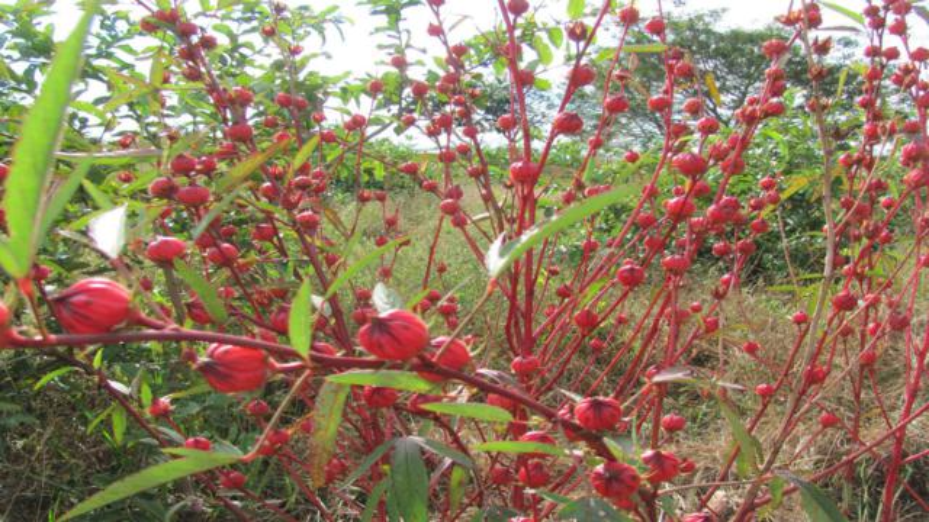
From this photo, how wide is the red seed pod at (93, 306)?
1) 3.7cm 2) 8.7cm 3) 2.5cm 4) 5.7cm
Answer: 3
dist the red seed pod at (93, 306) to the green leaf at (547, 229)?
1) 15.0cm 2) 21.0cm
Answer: 2
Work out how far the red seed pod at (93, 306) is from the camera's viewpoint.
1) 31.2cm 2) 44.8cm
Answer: 2
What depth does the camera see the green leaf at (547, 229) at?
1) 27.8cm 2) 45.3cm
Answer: 2
